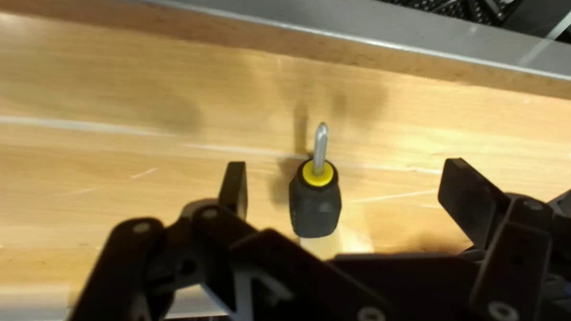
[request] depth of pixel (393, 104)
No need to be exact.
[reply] 17cm
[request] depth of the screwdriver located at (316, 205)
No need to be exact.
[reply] 19cm
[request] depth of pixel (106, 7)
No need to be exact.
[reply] 13cm
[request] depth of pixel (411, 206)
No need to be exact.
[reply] 26cm
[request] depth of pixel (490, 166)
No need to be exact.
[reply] 22cm
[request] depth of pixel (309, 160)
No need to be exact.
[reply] 19cm
